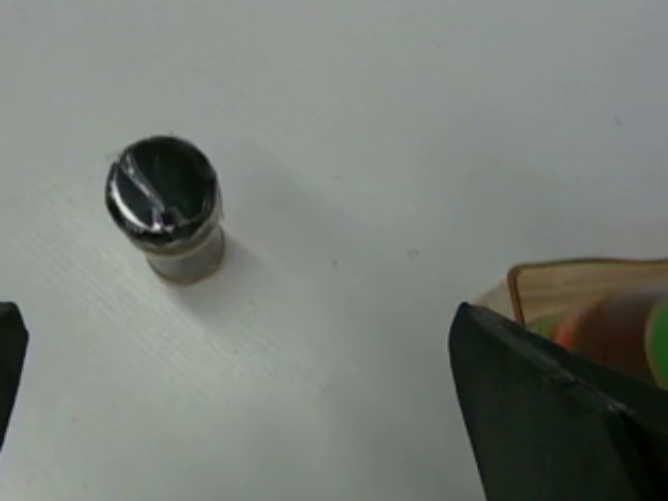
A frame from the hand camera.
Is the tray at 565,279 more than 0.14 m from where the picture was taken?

yes

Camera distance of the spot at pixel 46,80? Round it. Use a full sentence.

The range from the camera to the spot at pixel 46,80 is 0.36 m.

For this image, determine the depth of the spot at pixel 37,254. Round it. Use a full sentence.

Judging by eye, the spot at pixel 37,254 is 0.34 m from the camera.

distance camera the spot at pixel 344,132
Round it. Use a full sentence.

The z-distance from the camera to the spot at pixel 344,132 is 0.37 m.

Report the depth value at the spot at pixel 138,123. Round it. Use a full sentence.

The camera's distance to the spot at pixel 138,123 comes out to 0.36 m.

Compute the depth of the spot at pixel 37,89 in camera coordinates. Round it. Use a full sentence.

The distance from the camera to the spot at pixel 37,89 is 0.36 m.

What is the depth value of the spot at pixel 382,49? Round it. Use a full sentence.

The spot at pixel 382,49 appears at a camera distance of 0.38 m.

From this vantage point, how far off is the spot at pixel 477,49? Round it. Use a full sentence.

In camera coordinates, the spot at pixel 477,49 has a depth of 0.39 m.

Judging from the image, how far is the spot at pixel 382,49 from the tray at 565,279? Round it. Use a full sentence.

Going straight from the spot at pixel 382,49 to the tray at 565,279 covers 0.16 m.

